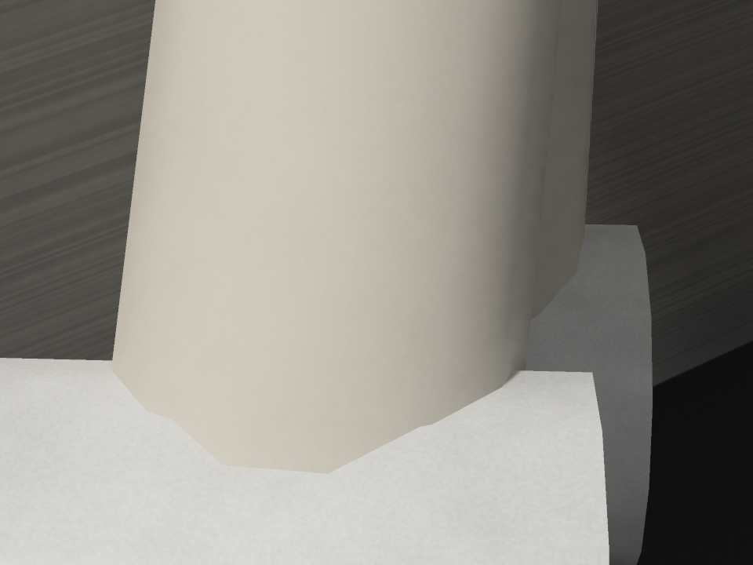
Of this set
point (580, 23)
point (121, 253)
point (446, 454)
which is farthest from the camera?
point (121, 253)

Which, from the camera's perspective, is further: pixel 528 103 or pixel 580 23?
pixel 580 23

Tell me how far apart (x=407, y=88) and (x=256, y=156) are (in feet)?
0.09

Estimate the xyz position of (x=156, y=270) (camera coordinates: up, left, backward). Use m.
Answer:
(0.002, 0.037, -0.247)

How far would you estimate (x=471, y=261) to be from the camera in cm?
24.5

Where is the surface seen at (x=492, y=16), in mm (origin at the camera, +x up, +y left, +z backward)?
(45, -19, -247)

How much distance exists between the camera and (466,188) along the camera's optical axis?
24.3 centimetres

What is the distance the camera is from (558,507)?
0.23 m

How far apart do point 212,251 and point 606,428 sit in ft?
0.51

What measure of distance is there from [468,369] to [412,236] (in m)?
0.03

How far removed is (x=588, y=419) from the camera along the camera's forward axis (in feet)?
0.79

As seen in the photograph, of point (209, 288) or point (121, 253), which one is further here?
point (121, 253)

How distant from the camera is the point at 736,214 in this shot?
2.044ft

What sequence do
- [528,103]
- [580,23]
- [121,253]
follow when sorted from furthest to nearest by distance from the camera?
1. [121,253]
2. [580,23]
3. [528,103]

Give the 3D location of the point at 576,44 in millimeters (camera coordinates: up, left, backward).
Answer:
(57, -48, -350)

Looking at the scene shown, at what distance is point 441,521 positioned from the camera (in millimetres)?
226

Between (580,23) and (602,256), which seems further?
(602,256)

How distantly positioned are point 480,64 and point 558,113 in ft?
0.36

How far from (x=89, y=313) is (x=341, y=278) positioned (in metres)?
0.26

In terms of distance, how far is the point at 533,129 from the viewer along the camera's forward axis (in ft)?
0.85

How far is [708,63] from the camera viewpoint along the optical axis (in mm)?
543

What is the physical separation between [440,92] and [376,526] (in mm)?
71

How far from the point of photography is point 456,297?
0.24m
